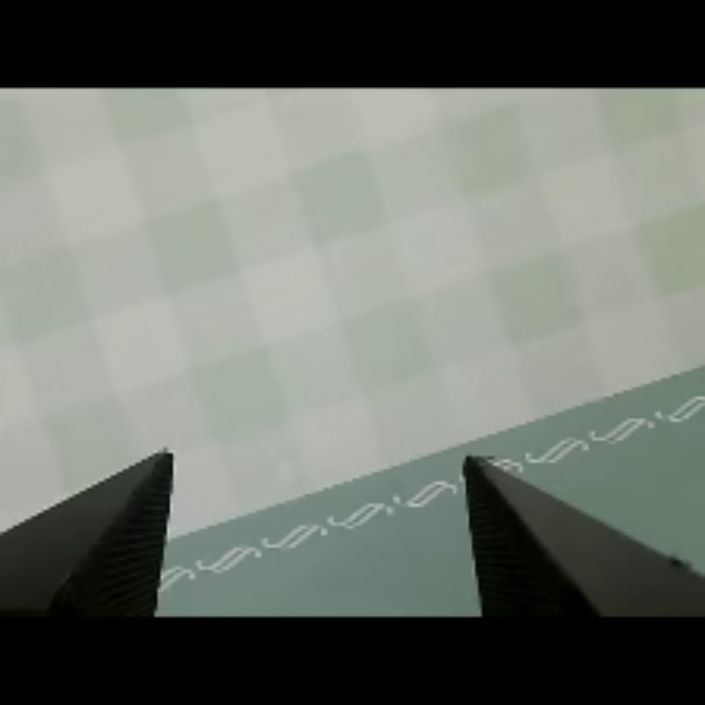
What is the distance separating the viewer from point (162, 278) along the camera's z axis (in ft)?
1.240

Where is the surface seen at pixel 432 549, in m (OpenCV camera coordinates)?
(0.053, 0.093, 0.383)

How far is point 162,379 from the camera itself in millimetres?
379

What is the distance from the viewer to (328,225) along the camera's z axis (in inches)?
14.97

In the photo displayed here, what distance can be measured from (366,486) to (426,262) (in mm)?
117

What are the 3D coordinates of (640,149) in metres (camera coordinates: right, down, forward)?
(0.159, -0.110, 0.384)

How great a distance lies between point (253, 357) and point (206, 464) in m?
0.059

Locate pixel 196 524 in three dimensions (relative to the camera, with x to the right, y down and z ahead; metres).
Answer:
(-0.066, 0.080, 0.380)

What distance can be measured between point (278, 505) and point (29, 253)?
17.7 centimetres

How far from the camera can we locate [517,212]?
1.256 ft

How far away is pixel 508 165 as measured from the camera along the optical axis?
383mm

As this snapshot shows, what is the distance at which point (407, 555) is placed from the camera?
1.255 ft

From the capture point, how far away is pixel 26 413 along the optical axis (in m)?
0.377

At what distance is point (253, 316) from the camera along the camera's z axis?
380 millimetres

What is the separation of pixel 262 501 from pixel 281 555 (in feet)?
0.094

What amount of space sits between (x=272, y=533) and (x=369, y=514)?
0.050 metres

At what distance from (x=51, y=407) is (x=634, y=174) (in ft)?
1.038

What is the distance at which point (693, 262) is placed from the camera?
385 millimetres
